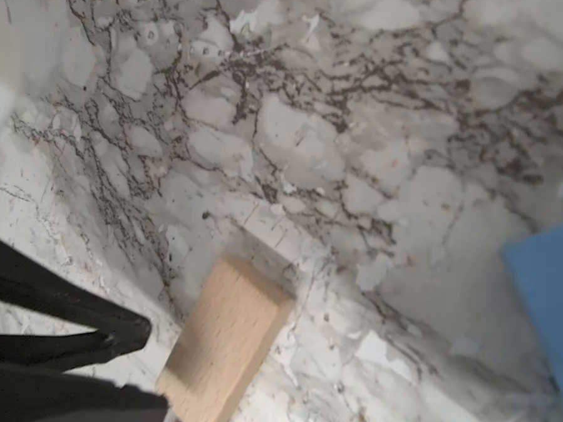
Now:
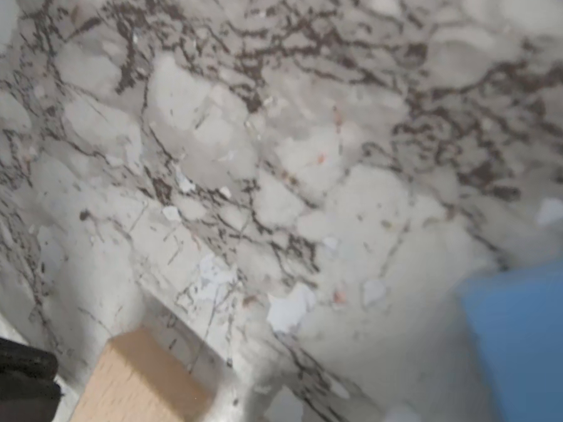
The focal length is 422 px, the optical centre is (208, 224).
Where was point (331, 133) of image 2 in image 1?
[401, 144]
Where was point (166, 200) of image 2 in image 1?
[273, 199]
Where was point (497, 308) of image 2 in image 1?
[526, 251]
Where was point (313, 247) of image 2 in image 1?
[390, 226]
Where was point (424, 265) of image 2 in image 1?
[475, 233]
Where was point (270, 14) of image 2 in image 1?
[352, 63]
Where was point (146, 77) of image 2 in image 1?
[256, 112]
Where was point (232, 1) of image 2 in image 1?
[322, 56]
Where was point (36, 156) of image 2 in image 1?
[165, 174]
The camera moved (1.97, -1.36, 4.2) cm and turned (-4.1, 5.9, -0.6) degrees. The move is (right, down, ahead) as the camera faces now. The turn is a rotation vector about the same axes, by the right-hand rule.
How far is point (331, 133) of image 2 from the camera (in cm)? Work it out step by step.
Match in image 1: (401, 144)
Lens distortion: small, but non-square pixels can throw off triangulation
Depth ~ 9.4 cm
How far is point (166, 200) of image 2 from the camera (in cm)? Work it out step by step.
Match in image 1: (273, 199)
Lens distortion: small
With the camera's turn undone = (273, 199) rotated by (4.1, -5.9, 0.6) degrees = (230, 169)
Disparity in x = 230 - 166 = 64 px
Pixels from centre = 230 - 208 = 22 px
Depth = (focal length * move right - pixels from centre * move ahead) / disparity = (422 * 1.97 - 22 * 4.2) / 64 = (831.34 - 92.4) / 64 = 738.94 / 64 = 11.5 cm
